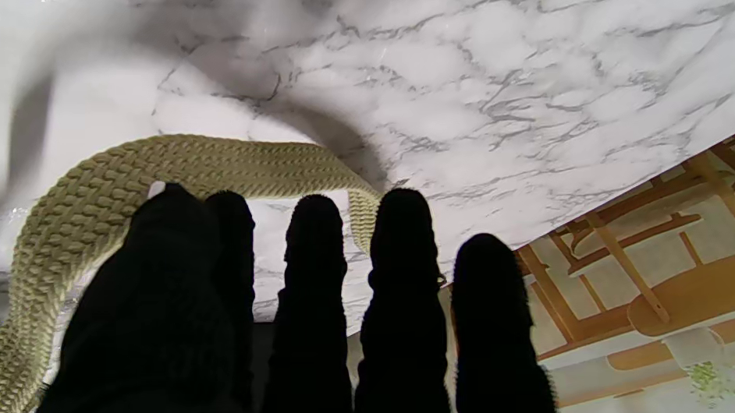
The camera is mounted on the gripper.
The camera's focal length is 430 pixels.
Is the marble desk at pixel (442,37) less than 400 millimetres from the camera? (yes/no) yes
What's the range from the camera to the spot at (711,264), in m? 0.547 metres
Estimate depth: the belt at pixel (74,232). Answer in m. 0.117 metres
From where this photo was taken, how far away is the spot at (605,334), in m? 0.585 metres
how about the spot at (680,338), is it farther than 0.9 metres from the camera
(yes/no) no
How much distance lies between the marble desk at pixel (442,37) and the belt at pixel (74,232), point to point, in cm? 15.4 centimetres
